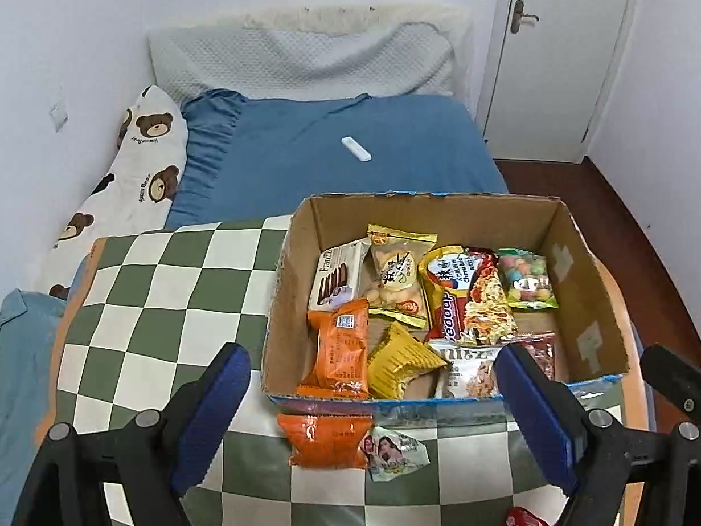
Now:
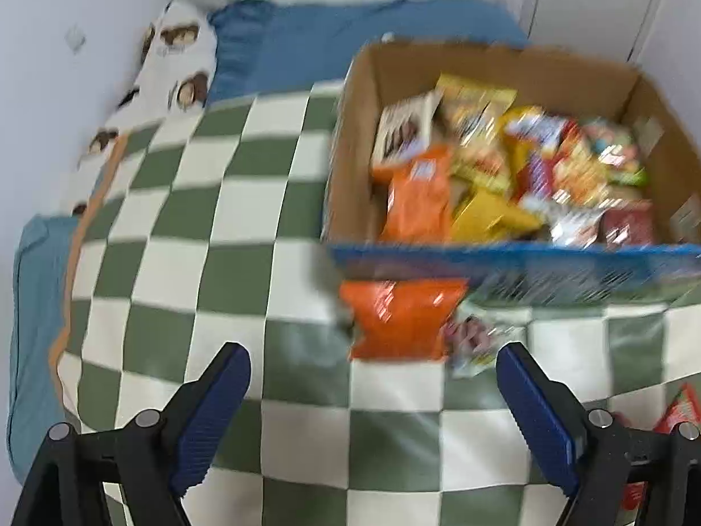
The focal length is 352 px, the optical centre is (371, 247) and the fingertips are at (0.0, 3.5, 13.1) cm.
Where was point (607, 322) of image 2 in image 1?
[509, 435]
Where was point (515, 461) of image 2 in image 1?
out of view
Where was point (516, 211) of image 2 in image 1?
[426, 350]
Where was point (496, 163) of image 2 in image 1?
[415, 304]
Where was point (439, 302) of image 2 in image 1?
[353, 430]
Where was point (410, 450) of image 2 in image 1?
out of view
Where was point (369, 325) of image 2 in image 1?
[300, 444]
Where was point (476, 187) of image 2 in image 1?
[393, 329]
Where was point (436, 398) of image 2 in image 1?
[359, 496]
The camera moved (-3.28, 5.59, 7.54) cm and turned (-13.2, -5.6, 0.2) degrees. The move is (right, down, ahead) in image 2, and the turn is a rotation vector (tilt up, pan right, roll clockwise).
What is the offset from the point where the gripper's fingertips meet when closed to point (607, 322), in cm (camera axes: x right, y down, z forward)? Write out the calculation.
In image 1: (509, 435)
Lens distortion: too large to triangulate
Depth ≈ 25.9 cm
Right of the camera ≈ 21.3 cm
Down from the camera ≈ 6.8 cm
From the fingertips = (right, down, depth) − fingertips = (21.3, 6.8, 25.9) − (0.0, 3.5, 13.1) = (21.3, 3.3, 12.8) cm
Between the fingers? no
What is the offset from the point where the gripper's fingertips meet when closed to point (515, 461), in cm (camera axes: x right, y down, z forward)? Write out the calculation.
In image 1: out of view, so can't triangulate
Depth ≈ 23.2 cm
Right of the camera ≈ 11.8 cm
Down from the camera ≈ 17.6 cm
From the fingertips = (right, down, depth) − fingertips = (11.8, 17.6, 23.2) − (0.0, 3.5, 13.1) = (11.8, 14.1, 10.1) cm
Between the fingers? no
